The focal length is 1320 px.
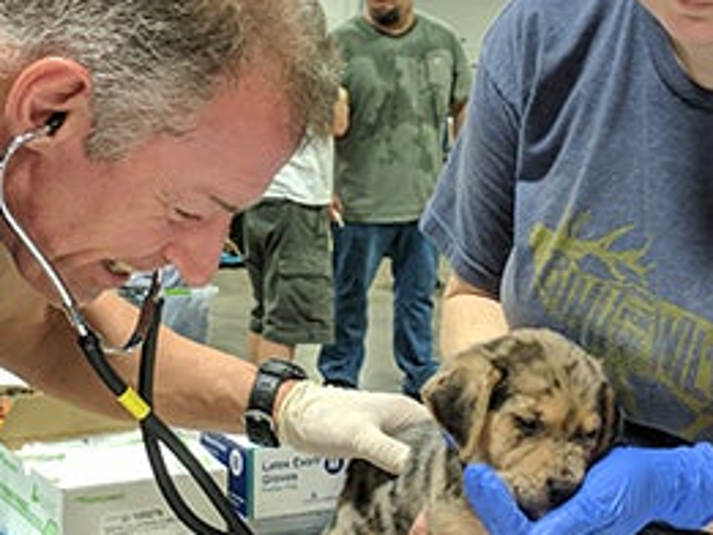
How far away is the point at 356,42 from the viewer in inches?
217

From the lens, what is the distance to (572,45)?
1.36 metres

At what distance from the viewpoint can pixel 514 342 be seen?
1239 mm

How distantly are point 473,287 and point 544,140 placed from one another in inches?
8.9

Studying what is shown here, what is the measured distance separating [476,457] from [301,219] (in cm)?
396

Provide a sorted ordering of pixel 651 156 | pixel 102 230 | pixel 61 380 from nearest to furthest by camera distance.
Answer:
pixel 102 230, pixel 651 156, pixel 61 380

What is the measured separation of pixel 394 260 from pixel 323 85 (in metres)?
4.67

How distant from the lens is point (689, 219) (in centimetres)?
124

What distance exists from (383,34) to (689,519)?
15.2 feet

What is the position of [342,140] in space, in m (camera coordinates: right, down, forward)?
(-0.06, -0.54, 5.54)

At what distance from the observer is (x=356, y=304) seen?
5706 millimetres

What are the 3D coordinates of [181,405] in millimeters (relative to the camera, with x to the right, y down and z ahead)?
(-219, 172, 1650)

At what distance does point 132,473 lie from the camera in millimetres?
1690

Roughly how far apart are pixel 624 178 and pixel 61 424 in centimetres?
96

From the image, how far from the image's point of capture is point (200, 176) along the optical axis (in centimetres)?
101

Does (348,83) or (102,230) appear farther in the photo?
(348,83)

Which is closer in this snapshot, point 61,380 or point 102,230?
point 102,230

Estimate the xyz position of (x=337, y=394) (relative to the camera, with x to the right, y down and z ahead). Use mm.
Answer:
(-26, 165, 1728)

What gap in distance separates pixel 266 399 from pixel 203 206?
0.68 metres

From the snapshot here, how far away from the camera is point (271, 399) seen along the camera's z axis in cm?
169

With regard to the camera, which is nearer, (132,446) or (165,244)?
(165,244)

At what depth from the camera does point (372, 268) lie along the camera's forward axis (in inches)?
224

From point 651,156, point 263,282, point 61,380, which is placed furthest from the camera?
point 263,282
